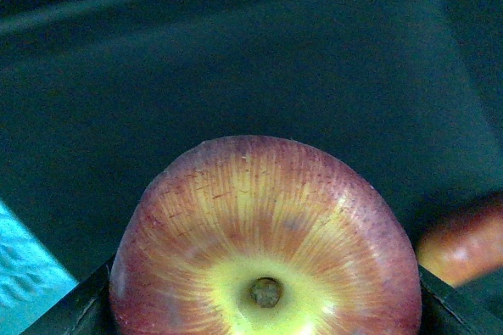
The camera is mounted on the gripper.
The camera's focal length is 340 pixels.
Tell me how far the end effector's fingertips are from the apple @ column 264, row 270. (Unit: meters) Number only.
0.033

